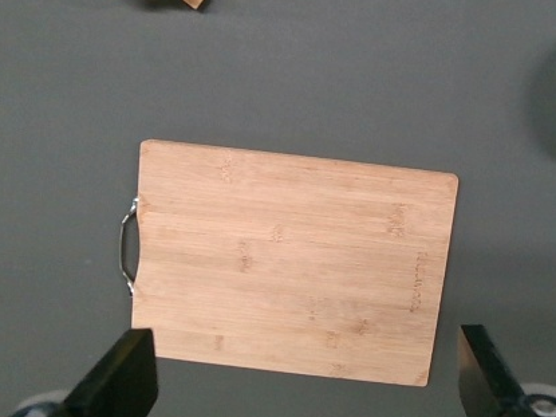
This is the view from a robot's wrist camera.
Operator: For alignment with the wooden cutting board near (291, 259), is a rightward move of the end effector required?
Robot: no
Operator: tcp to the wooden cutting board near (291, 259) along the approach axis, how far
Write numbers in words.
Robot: thirty-eight centimetres
